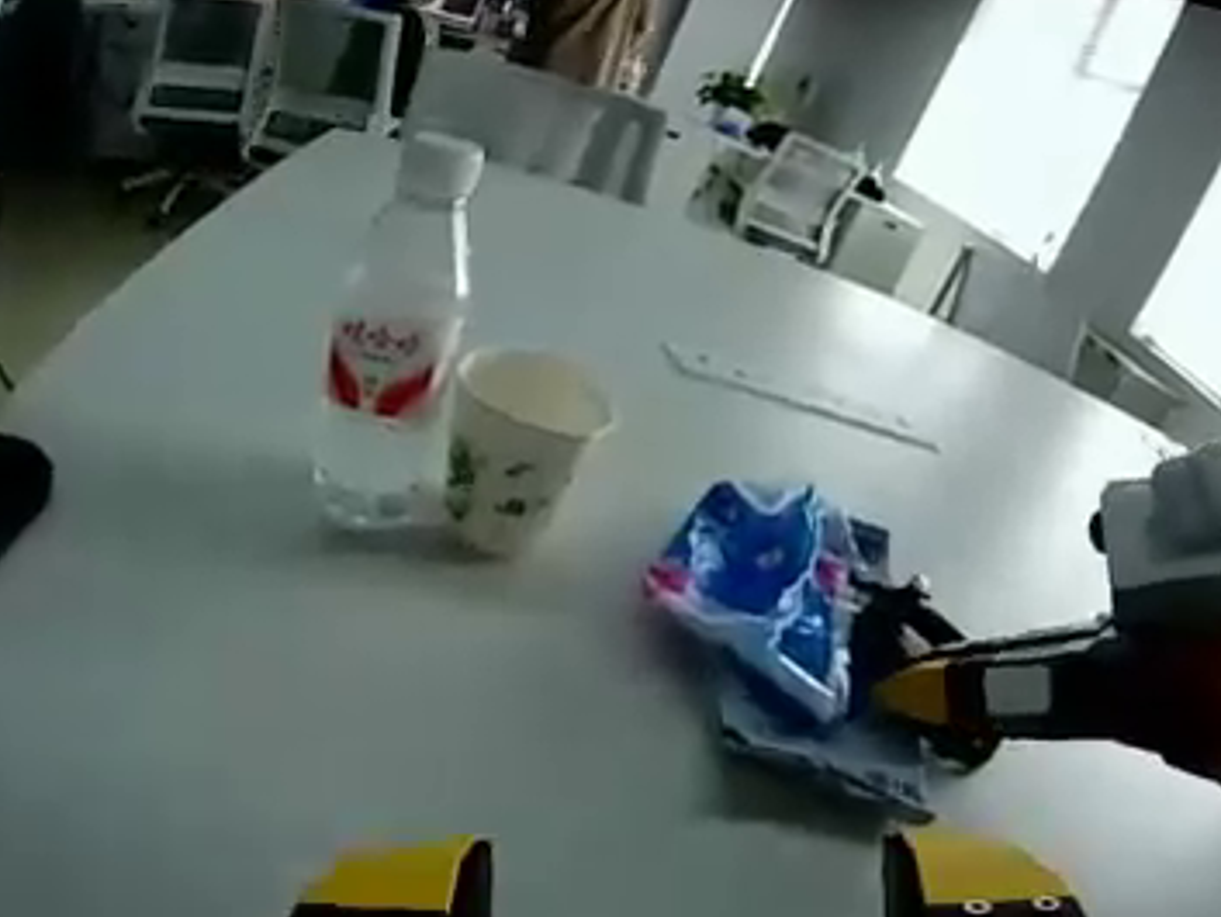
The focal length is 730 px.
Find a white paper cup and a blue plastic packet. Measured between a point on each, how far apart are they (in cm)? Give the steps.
White paper cup: at (517, 448), depth: about 29.4 cm
Blue plastic packet: at (762, 576), depth: about 36.1 cm
Difference across the image: about 12.1 cm
Depth difference = 36.1 - 29.4 = 6.7 cm
Straight-line distance = sqrt(difference across the image^2 + depth difference^2) = sqrt(12.1^2 + 6.7^2) = 13.8 cm
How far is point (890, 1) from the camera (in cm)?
428.0
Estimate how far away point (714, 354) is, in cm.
65.4
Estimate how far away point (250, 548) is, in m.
0.275
